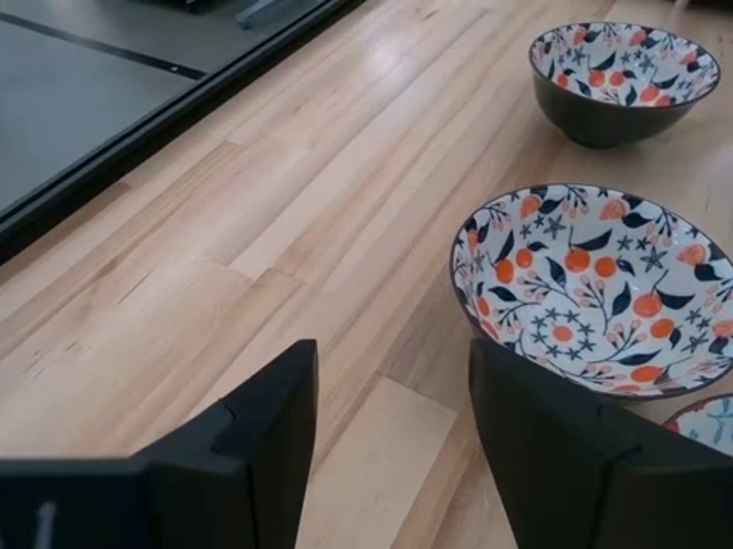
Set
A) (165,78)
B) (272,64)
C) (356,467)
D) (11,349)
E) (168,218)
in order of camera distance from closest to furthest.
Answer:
(356,467) < (11,349) < (168,218) < (272,64) < (165,78)

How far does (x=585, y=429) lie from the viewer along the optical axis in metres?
0.066

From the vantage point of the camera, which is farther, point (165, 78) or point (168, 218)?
point (165, 78)

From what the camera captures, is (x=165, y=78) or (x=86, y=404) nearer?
(x=86, y=404)

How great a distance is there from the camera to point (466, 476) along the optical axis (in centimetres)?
21.6

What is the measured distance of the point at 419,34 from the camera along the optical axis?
50.1 cm

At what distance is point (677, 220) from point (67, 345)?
1.045ft

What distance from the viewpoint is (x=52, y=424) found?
236 millimetres

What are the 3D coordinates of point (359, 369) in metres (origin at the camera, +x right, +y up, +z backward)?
(-0.004, -0.049, -0.253)

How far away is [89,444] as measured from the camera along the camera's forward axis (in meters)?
0.230

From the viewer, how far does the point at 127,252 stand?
0.313m

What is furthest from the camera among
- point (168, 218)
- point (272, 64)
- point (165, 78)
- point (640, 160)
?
point (165, 78)

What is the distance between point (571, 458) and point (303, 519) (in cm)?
16.9

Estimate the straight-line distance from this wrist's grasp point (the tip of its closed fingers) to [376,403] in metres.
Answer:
0.137

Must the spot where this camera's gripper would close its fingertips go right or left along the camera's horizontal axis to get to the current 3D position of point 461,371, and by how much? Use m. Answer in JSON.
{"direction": "right", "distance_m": 0.041}

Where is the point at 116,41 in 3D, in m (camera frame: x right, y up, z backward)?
(-1.306, 1.217, -2.537)

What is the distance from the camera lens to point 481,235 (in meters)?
0.246

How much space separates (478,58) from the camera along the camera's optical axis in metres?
0.463

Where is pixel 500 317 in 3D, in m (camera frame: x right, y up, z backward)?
(0.067, -0.022, -0.252)

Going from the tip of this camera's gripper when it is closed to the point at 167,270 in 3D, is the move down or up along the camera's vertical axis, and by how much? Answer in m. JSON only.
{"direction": "up", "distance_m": 0.022}

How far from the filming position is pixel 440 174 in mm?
353

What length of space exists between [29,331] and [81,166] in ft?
0.441

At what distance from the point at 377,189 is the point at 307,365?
265 millimetres

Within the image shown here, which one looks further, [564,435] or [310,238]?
[310,238]

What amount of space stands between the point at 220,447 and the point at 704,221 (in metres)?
0.345

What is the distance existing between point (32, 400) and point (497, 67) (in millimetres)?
433

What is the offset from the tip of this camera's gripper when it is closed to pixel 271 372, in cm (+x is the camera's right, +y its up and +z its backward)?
(-2.4, 0.3, 2.3)
